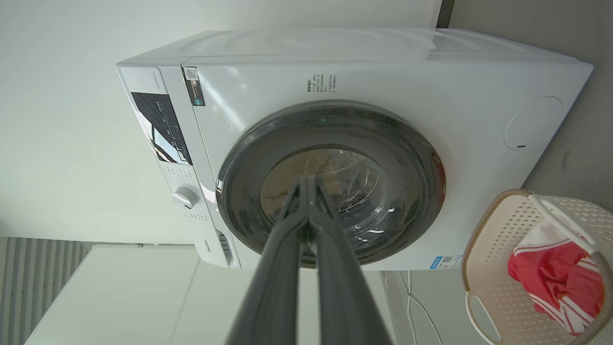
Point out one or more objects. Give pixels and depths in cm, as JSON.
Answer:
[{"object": "door", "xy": [240, 201], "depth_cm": 50.9}]

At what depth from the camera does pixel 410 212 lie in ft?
1.728

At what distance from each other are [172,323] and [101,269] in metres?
0.662

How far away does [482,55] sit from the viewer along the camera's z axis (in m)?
0.405

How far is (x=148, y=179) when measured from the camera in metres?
1.221

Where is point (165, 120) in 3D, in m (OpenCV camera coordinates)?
(-0.257, -0.089, 0.432)

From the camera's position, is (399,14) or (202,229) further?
(399,14)

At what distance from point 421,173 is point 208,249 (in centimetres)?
58.4

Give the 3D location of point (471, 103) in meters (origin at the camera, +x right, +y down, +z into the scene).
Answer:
(0.294, -0.116, 0.410)

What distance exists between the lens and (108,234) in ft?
4.856

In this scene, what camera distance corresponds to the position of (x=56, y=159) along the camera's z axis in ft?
3.737

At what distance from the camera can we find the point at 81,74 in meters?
0.904

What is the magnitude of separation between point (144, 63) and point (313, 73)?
0.278 meters

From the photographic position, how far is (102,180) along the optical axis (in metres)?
1.222

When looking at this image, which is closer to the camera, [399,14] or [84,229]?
[399,14]

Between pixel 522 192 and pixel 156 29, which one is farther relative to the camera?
pixel 156 29

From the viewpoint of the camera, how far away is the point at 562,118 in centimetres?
43.3

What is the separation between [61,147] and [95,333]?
95.5 centimetres
